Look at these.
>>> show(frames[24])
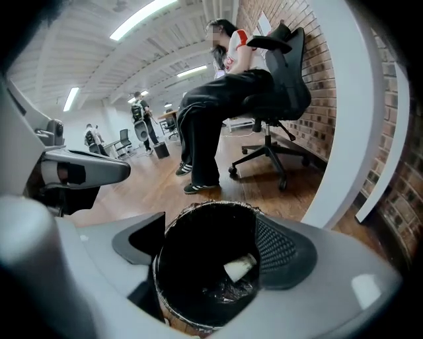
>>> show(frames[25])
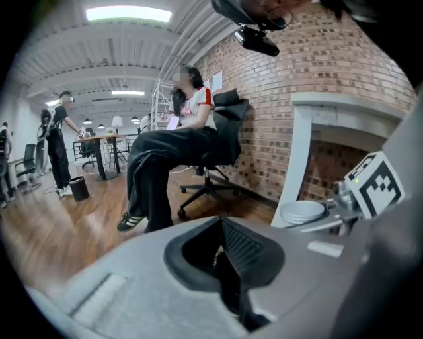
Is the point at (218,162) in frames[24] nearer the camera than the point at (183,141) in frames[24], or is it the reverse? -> The point at (183,141) in frames[24]
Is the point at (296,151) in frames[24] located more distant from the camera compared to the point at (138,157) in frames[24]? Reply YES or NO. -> NO
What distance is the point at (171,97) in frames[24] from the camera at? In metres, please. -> 3.889m
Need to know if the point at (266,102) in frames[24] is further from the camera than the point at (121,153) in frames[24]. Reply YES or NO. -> NO
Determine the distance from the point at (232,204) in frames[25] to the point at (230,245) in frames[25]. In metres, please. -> 0.878m
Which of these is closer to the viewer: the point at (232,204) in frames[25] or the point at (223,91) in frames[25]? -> The point at (232,204) in frames[25]
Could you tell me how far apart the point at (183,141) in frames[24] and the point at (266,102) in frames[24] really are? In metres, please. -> 0.494m
